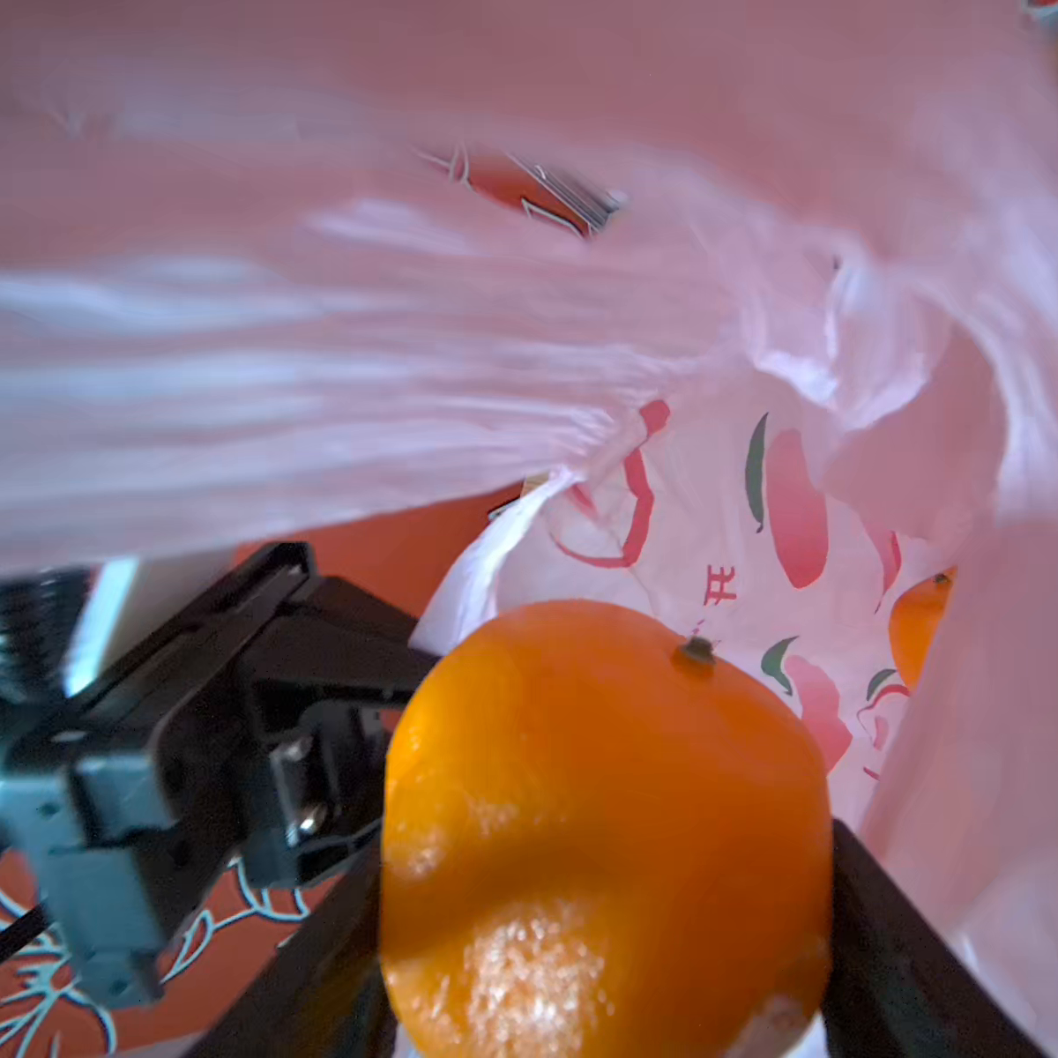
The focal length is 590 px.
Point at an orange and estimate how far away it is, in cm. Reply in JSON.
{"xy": [607, 843], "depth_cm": 7.0}
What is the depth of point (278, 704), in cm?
14.7
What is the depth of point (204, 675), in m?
0.132
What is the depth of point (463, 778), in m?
0.075
